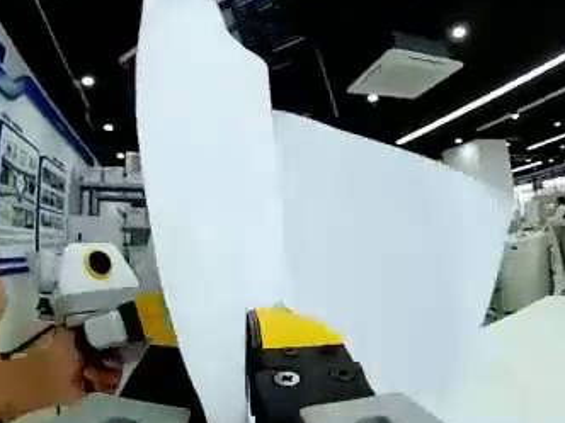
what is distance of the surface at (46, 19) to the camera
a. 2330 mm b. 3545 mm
a

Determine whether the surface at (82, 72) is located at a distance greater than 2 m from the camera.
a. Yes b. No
a

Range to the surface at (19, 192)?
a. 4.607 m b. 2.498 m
b

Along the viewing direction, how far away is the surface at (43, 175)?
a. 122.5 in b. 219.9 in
a

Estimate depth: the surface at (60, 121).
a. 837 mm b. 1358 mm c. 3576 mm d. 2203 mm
c

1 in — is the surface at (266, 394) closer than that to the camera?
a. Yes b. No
b

